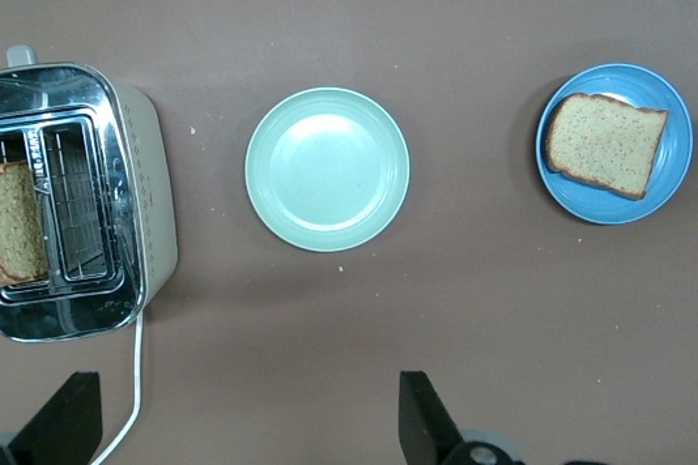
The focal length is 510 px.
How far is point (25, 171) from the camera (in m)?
0.463
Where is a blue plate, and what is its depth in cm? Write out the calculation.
Position in the image: (633, 84)
Endpoints: (557, 200), (672, 86)
Apparent span = sqrt((672 - 557)^2 + (200 - 86)^2) = 162 px
Physical span ≈ 19.4 cm
Distance from the camera = focal length * physical span / apparent span = 510 * 19.4 / 162 = 61.1 cm
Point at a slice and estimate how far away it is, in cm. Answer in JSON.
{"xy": [5, 234], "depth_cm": 42.3}
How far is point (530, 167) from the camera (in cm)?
64.0
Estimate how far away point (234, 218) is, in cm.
63.5
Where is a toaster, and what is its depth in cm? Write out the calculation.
Position in the image: (84, 129)
Endpoints: (42, 64), (88, 334)
Apparent span = sqrt((88 - 42)^2 + (334 - 64)^2) = 274 px
Physical span ≈ 24.1 cm
Distance from the camera = focal length * physical span / apparent span = 510 * 24.1 / 274 = 44.9 cm
